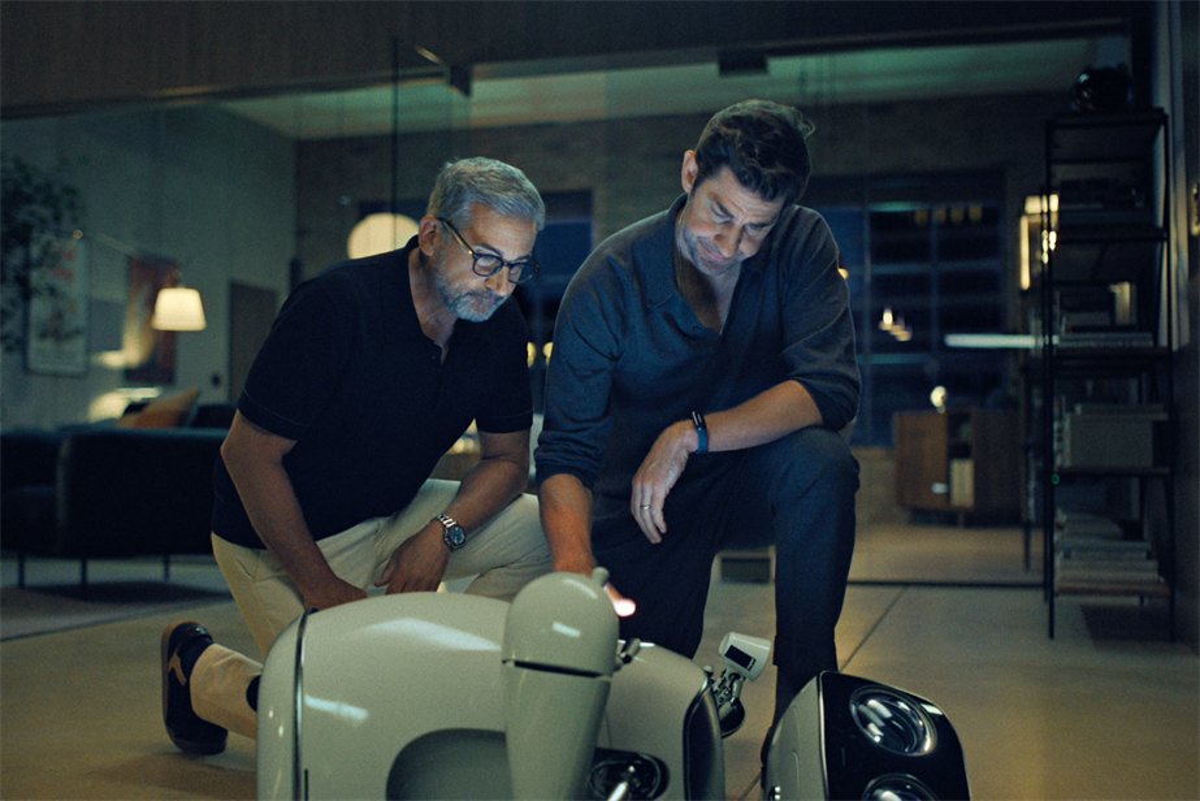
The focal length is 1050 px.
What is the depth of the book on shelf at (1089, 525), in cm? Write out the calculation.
Edges: (1055, 522), (1122, 531)
True span ≈ 19.5 cm
Span in the image = √((1122 − 1055)² + (531 − 522)²) = 68 px
Depth = focal length × true span ÷ span in the image = 1050 × 19.5 ÷ 68 = 301.1 cm
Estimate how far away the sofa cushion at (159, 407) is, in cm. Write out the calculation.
Edges: (117, 423), (196, 401)
True span ≈ 35.7 cm
Span in the image = √((196 − 117)² + (423 − 401)²) = 82 px
Depth = focal length × true span ÷ span in the image = 1050 × 35.7 ÷ 82 = 457.1 cm
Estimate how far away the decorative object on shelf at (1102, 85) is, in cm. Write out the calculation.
Edges: (1072, 88), (1132, 88)
True span ≈ 17.6 cm
Span in the image = 1132 − 1072 = 60 px
Depth = focal length × true span ÷ span in the image = 1050 × 17.6 ÷ 60 = 308.0 cm
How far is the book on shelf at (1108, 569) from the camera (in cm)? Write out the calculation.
Edges: (1055, 569), (1157, 571)
True span ≈ 27.7 cm
Span in the image = √((1157 − 1055)² + (571 − 569)²) = 102 px
Depth = focal length × true span ÷ span in the image = 1050 × 27.7 ÷ 102 = 285.1 cm
